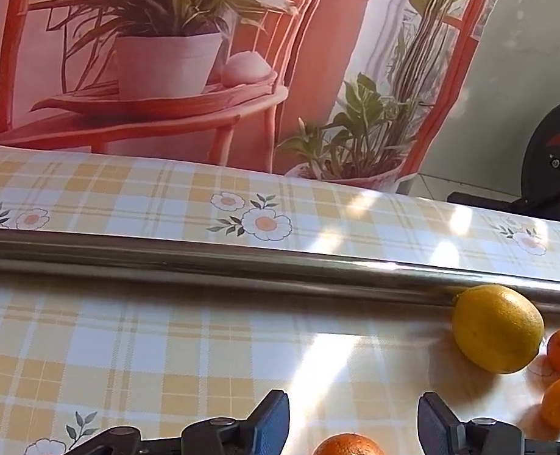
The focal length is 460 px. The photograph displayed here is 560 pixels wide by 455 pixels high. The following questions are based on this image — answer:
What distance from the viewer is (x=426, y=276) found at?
0.960 ft

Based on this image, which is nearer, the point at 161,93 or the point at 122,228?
the point at 122,228

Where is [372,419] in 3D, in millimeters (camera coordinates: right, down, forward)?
(49, 104, 229)

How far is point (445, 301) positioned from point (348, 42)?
1.744ft

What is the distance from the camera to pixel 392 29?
0.72 metres

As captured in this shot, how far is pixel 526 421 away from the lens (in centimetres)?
24.1

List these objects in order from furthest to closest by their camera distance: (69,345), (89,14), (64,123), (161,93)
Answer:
(161,93)
(64,123)
(89,14)
(69,345)

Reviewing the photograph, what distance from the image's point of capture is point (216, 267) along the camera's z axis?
0.890ft

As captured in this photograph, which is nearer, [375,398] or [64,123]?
[375,398]

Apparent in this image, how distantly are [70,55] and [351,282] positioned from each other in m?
0.39

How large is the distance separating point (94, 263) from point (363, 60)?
622 mm

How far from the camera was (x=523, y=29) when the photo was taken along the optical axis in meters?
1.20

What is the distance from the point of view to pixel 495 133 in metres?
1.42

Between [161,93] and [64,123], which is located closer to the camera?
[64,123]

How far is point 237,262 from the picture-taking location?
0.27 metres

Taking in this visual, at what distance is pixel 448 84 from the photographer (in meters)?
0.92

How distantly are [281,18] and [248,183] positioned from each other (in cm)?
31.5

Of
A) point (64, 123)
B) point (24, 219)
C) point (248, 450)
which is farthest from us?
point (64, 123)

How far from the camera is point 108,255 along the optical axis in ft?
0.86

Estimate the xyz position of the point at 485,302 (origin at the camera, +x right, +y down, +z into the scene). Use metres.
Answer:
(0.125, 0.044, 0.257)

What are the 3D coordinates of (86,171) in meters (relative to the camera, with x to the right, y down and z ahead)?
(-0.168, -0.052, 0.369)

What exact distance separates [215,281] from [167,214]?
9.3cm

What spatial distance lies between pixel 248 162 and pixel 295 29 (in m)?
0.22
